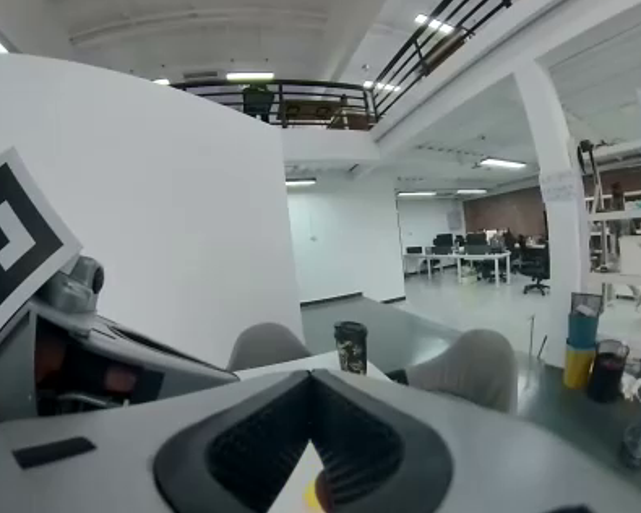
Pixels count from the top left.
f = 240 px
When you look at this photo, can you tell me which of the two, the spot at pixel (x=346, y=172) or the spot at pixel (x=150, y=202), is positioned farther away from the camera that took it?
spot at pixel (x=346, y=172)

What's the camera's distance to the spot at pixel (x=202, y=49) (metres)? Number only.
4.05

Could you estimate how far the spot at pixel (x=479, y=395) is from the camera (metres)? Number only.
0.71

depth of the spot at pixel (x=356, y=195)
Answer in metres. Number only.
4.53

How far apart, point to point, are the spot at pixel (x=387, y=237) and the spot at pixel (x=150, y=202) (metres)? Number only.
4.13

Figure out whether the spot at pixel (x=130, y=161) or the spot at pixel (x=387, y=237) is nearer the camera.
spot at pixel (x=130, y=161)

